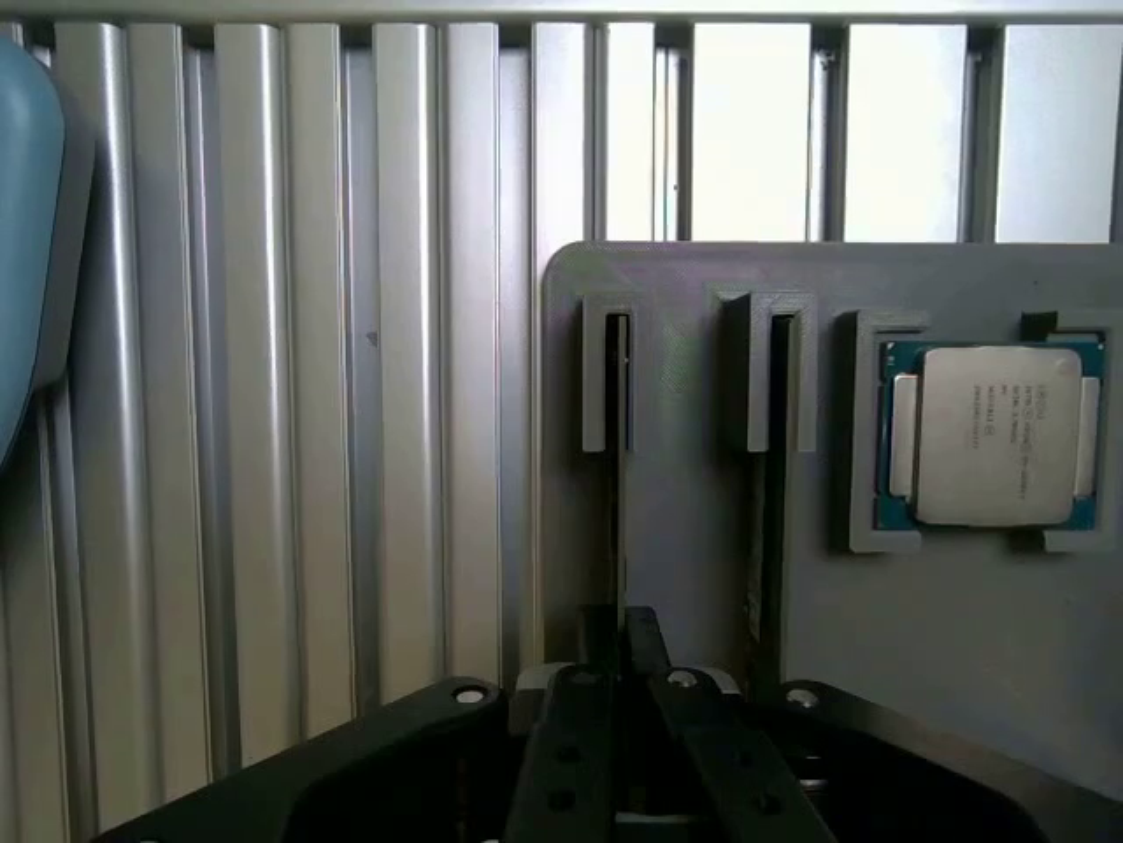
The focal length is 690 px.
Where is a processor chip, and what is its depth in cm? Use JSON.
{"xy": [1001, 404], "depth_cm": 15.8}
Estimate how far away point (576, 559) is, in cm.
17.9
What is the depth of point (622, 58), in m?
0.175
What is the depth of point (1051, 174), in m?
0.176
